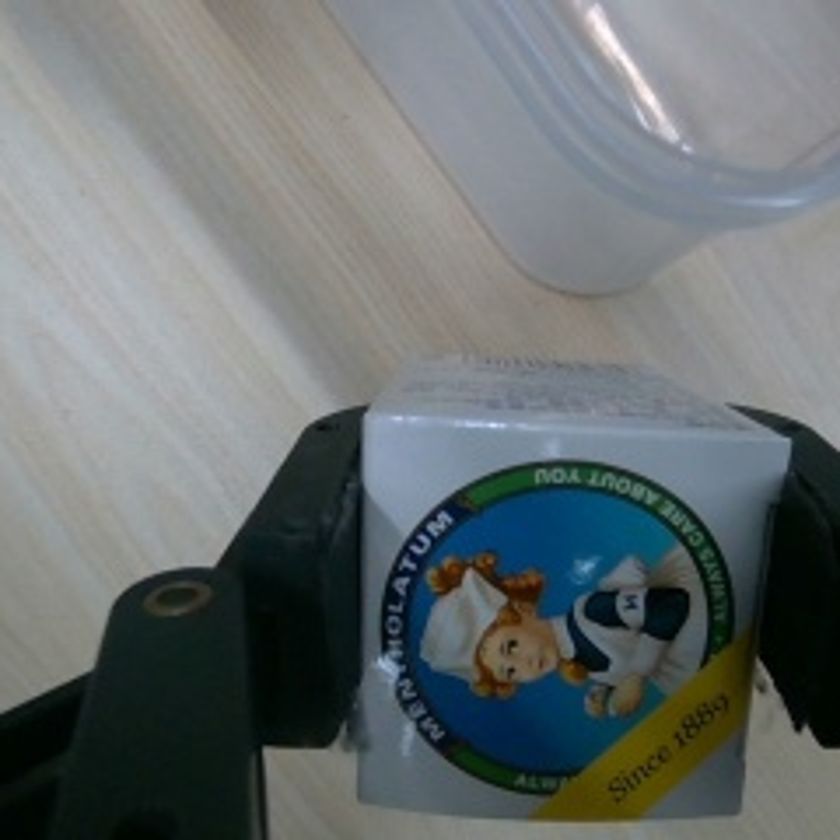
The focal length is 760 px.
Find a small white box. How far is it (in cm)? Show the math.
Position in the image: (572, 484)
Edges: (365, 585), (757, 593)
Apparent size = sqrt((757 - 365)**2 + (593 - 585)**2) = 392 px
Physical size ~ 4.2 cm
Distance = focal length * physical size / apparent size = 760 * 4.2 / 392 = 8.1 cm
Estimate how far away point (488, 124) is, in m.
0.21
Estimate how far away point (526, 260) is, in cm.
20.7
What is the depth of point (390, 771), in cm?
8.5
